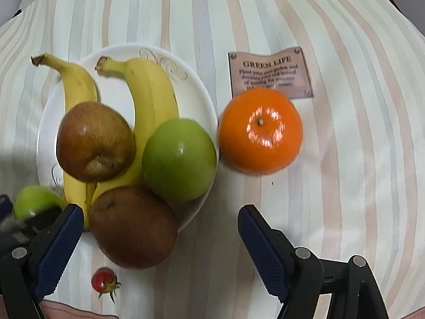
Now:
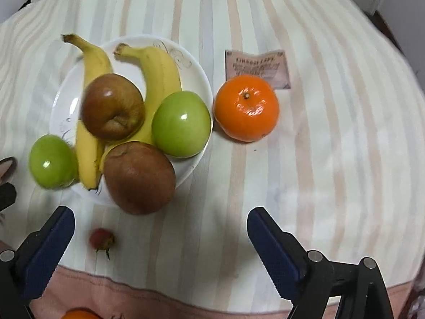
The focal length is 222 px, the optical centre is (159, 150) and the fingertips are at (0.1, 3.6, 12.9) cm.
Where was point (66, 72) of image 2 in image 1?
[47, 96]
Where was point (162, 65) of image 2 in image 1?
[150, 83]
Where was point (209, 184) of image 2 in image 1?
[218, 226]
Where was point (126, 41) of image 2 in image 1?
[108, 54]
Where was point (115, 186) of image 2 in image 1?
[105, 241]
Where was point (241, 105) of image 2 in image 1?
[253, 131]
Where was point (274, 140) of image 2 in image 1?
[296, 168]
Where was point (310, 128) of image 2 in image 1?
[339, 151]
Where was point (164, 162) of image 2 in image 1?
[160, 209]
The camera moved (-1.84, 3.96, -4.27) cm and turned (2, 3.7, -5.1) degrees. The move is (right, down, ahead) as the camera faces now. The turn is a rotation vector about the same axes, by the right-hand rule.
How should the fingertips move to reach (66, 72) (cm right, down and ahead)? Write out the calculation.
In image 1: (47, 96)
Lens distortion: noticeable, but triangulation still works here
Without the rotation = (47, 96) rotated by (-2, -3.7, 5.1) degrees = (35, 92)
Disparity in x = 35 − 66 = -31 px
Pixels from centre = 35 − 159 = -124 px
Depth = (focal length × move right − pixels from centre × move ahead) ÷ disparity = (222 × (-1.84) − (-124) × (-4.27)) ÷ (-31) = (-408.48 − 529.48) ÷ (-31) = -937.96 ÷ (-31) = 30.3 cm
Right of the camera ≈ -14.2 cm
Down from the camera ≈ -11.8 cm
From the fingertips = (right, down, depth) − fingertips = (-14.2, -11.8, 30.3) − (0.1, 3.6, 12.9) = (-14.3, -15.4, 17.4) cm
Between the fingers? no
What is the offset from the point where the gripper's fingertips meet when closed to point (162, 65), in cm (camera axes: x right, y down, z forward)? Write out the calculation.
In image 1: (150, 83)
Lens distortion: too large to triangulate
Estimated depth ≈ 23.6 cm
Right of the camera ≈ 0.3 cm
Down from the camera ≈ -9.5 cm
From the fingertips = (right, down, depth) − fingertips = (0.3, -9.5, 23.6) − (0.1, 3.6, 12.9) = (0.2, -13.1, 10.7) cm
Between the fingers? no
